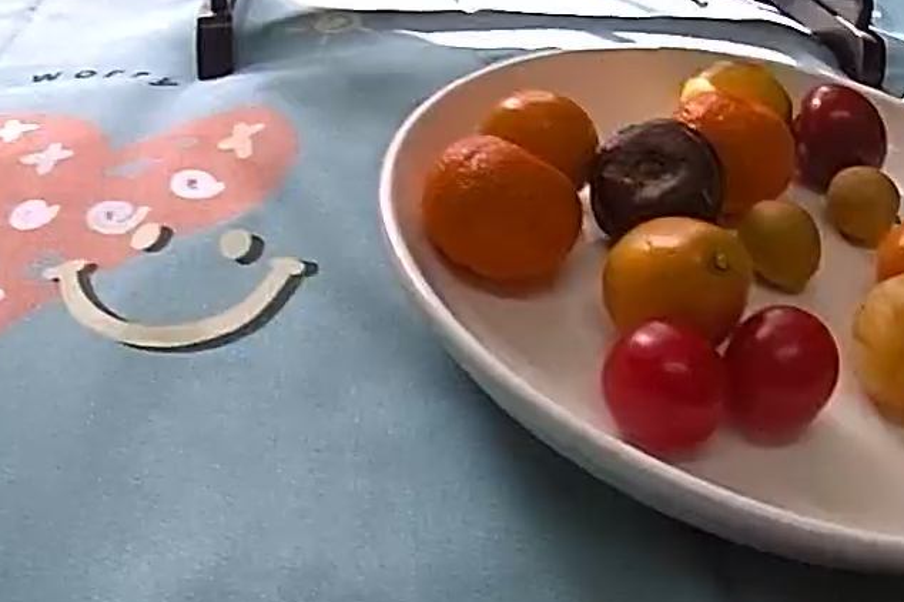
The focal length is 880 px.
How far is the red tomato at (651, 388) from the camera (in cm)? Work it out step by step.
Physical span ~ 2.8 cm
Endpoints: (602, 388), (723, 388)
Apparent span = 723 - 602 = 121 px
Depth = focal length * physical span / apparent span = 880 * 2.8 / 121 = 20.4 cm
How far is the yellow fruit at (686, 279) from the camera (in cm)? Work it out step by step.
Physical span ~ 3.6 cm
Endpoints: (604, 271), (748, 286)
Apparent span = sqrt((748 - 604)**2 + (286 - 271)**2) = 145 px
Depth = focal length * physical span / apparent span = 880 * 3.6 / 145 = 21.8 cm
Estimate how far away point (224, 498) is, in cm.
19.3
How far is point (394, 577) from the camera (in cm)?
18.3
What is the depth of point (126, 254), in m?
0.25
